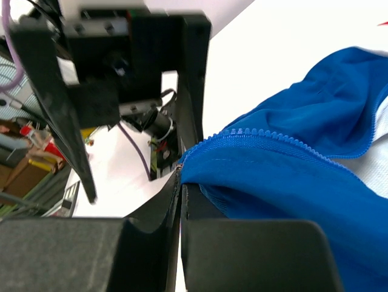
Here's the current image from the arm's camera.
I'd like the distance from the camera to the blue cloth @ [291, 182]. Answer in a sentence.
The camera's distance to the blue cloth @ [291, 182] comes out to 11.7 cm.
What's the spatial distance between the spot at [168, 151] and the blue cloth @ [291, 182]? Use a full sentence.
The direct distance between the spot at [168, 151] and the blue cloth @ [291, 182] works out to 44.2 cm.
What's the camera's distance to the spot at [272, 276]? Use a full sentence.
The range from the camera to the spot at [272, 276] is 2.9 cm.
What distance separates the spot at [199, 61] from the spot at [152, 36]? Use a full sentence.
Taking depth into account, the spot at [199, 61] and the spot at [152, 36] are 4.1 cm apart.
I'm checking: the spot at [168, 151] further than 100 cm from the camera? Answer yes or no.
No.
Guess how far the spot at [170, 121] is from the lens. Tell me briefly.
The scene depth at the spot at [170, 121] is 57.1 cm.
